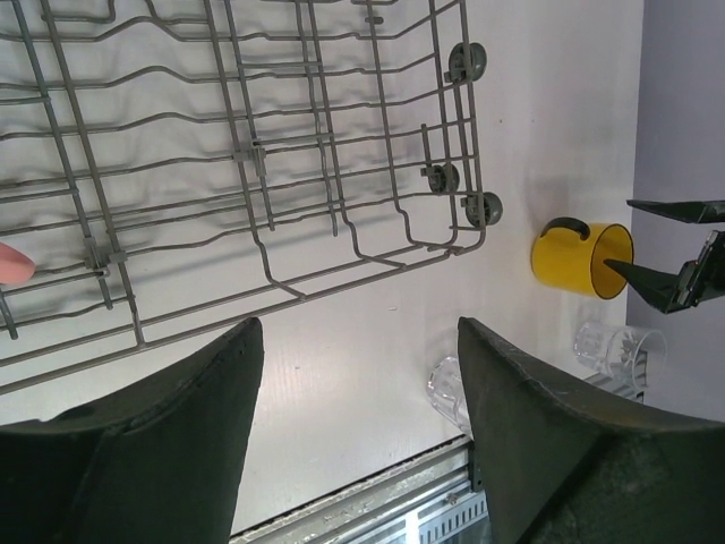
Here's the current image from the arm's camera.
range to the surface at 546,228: 54.1cm
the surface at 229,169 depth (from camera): 35.0cm
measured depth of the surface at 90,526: 6.1cm
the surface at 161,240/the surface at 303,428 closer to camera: the surface at 161,240
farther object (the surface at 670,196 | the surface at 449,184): the surface at 670,196
